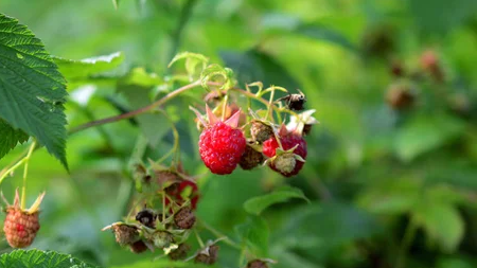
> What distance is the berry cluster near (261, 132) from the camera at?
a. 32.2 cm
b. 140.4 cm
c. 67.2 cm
a. 32.2 cm
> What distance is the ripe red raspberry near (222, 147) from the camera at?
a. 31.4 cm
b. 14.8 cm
a. 31.4 cm
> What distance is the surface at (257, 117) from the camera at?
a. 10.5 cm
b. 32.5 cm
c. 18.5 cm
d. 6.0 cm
b. 32.5 cm
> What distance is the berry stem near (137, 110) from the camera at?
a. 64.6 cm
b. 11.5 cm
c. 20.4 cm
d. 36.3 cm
d. 36.3 cm
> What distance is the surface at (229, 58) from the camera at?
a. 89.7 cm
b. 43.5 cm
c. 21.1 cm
b. 43.5 cm
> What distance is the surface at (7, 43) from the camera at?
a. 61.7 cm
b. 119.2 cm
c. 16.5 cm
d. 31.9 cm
d. 31.9 cm
